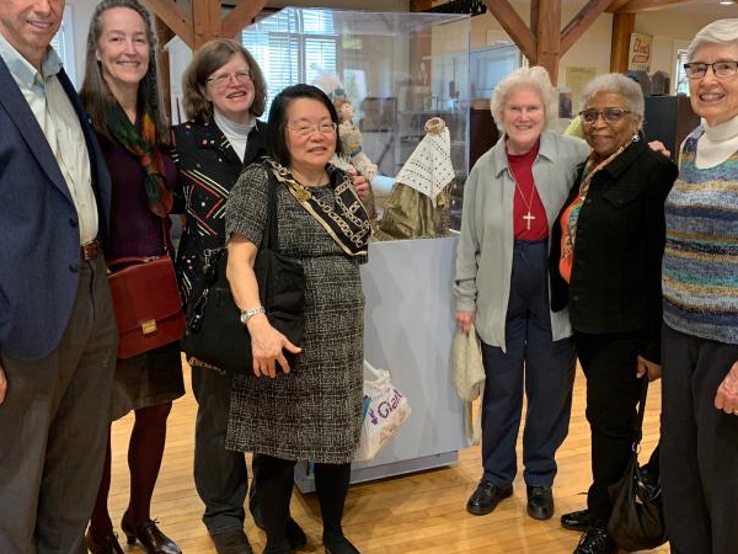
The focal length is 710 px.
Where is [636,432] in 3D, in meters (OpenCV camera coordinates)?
(0.79, 0.46, 2.09)

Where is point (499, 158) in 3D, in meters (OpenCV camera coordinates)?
(0.42, -0.38, 2.28)

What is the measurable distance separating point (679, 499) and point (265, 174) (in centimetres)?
138

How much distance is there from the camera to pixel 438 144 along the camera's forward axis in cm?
260

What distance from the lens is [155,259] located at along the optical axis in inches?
74.4

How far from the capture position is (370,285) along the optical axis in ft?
8.14

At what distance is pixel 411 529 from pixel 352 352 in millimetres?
825

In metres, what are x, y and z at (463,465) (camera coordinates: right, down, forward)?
(0.38, 0.77, 2.91)

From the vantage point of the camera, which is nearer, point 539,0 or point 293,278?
point 293,278

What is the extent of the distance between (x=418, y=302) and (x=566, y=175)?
0.69m

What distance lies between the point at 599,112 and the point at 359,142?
89cm

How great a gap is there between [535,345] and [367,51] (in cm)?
227

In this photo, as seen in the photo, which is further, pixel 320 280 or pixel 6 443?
pixel 320 280

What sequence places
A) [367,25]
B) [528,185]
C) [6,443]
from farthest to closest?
1. [367,25]
2. [528,185]
3. [6,443]

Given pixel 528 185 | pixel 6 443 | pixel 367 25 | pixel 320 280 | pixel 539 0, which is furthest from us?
pixel 539 0

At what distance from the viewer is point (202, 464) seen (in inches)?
88.0

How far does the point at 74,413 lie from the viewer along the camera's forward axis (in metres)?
1.74

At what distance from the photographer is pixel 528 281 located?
225 centimetres

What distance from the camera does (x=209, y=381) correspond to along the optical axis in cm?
214

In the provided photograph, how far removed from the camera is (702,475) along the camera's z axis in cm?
177

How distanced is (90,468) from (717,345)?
1.55 metres

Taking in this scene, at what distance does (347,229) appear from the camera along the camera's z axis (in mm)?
1899

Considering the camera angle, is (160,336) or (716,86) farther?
(160,336)
